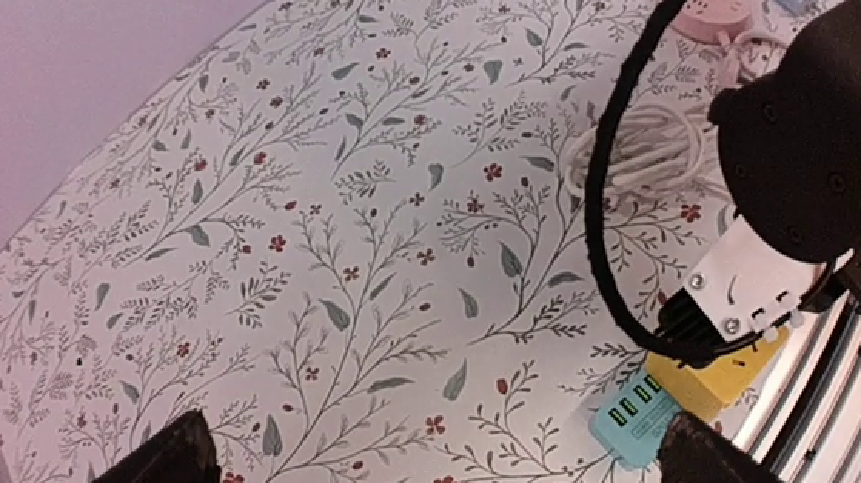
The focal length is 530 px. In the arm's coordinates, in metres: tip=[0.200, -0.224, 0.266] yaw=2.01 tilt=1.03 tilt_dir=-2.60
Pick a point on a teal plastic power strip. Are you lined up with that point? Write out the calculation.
Teal plastic power strip: at (630, 423)
Spot straight below the gripper: (505, 480)
Offset right in the picture ≈ 0.081 m
Offset up in the picture ≈ 0.027 m
Picture right, in the arm's axes = (cos(yaw), sin(yaw)) = (cos(2.01), sin(2.01)) = (-0.425, 0.905)
Picture up, in the arm's axes = (-sin(yaw), cos(yaw)) = (-0.905, -0.425)
Move = offset right × picture right + offset up × picture up = 0.081 × (-0.425, 0.905) + 0.027 × (-0.905, -0.425) = (-0.059, 0.062) m
Target = tip + move = (0.200, -0.224) + (-0.059, 0.062) = (0.141, -0.162) m
Distance to move = √((-0.059)² + 0.062²) = 0.086 m
Lined up (within 0.02 m)? 0.086 ≥ 0.02, so no
